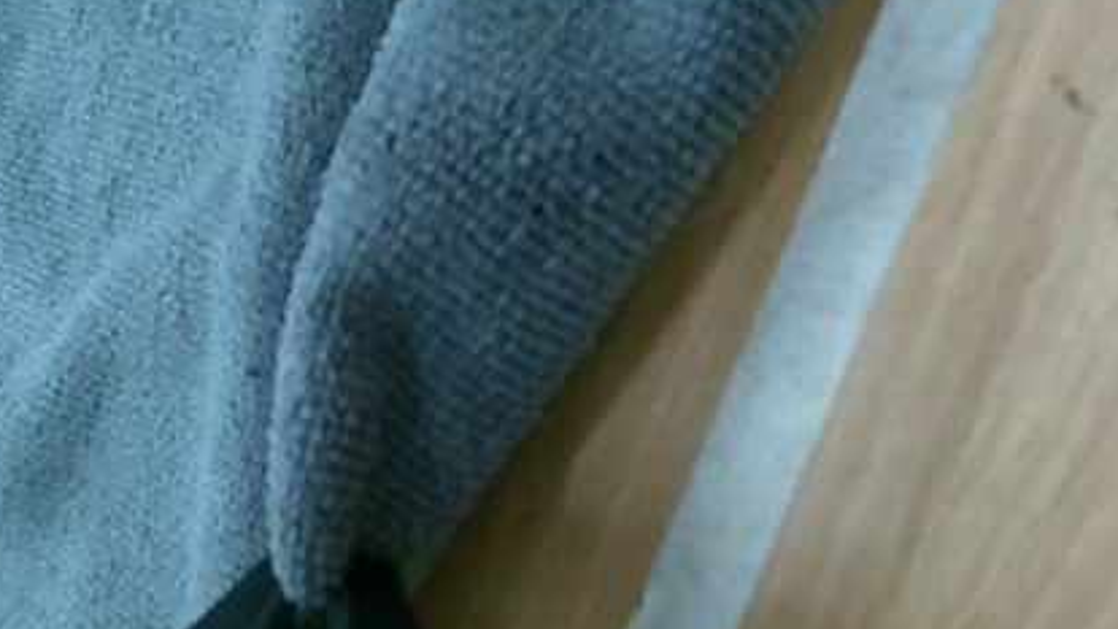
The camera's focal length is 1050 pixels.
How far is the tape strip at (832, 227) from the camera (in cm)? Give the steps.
Physical span: about 1.1 cm
Edge pixels: (798, 213), (896, 253)
Span in the image = sqrt((896 - 798)^2 + (253 - 213)^2) = 106 px
Depth = focal length * physical span / span in the image = 1050 * 1.1 / 106 = 10.9 cm
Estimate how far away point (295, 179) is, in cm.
13.4
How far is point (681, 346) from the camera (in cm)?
12.4
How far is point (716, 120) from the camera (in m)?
0.112
